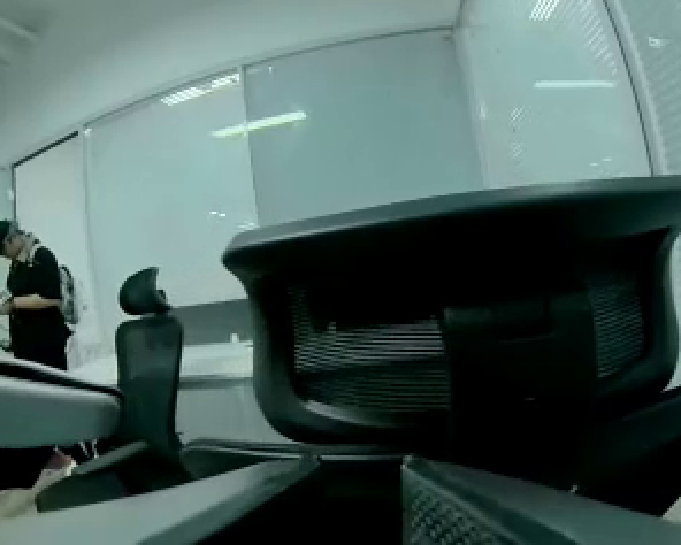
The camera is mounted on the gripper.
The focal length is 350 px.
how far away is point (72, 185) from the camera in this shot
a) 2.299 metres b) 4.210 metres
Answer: a
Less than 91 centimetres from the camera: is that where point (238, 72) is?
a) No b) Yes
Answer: a
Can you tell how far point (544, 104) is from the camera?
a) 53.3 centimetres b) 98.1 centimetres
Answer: b
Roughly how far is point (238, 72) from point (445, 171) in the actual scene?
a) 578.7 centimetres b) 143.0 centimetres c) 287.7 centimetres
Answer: b
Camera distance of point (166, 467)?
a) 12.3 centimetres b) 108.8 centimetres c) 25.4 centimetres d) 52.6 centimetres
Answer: b
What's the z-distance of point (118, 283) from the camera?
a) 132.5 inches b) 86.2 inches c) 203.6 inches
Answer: b
